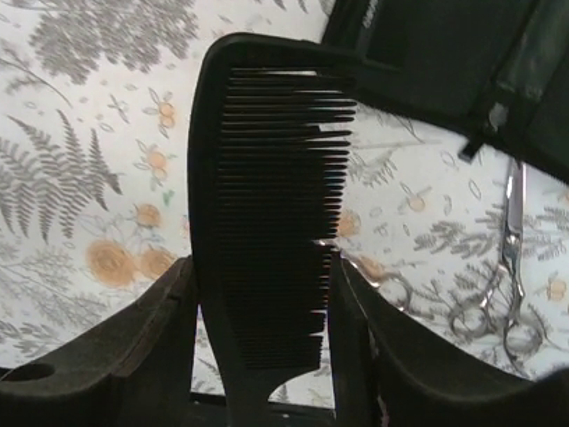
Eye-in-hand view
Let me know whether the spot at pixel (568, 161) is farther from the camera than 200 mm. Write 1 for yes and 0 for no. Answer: 1
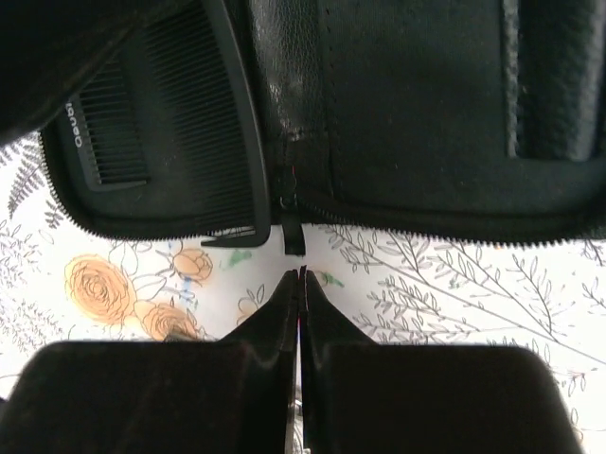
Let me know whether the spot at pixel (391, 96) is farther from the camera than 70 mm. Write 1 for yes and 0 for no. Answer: 1
